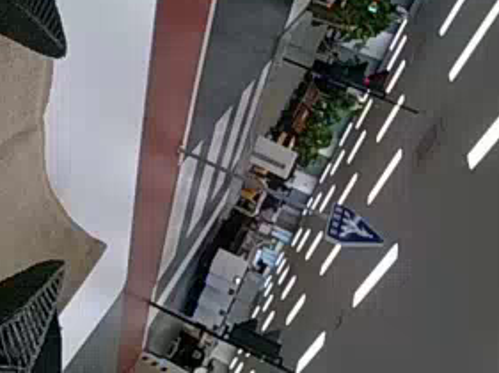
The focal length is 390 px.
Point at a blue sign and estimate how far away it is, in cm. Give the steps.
Location: (352, 233)
Edge pixels: (328, 222), (378, 234)
Size in pixels = √((378 - 328)² + (234 - 222)²) = 51 px
Physical size ≈ 45.0 cm
Distance from the camera = focal length × physical size / size in pixels = 390 × 45.0 / 51 = 344.1 cm
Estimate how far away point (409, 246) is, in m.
4.763
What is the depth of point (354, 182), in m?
9.566
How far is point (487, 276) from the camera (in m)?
2.994
